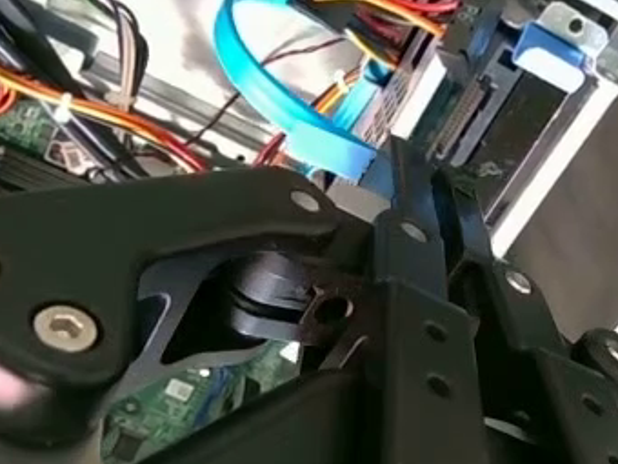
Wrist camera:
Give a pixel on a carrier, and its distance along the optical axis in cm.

x=553, y=53, 16.3 centimeters

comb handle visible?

no

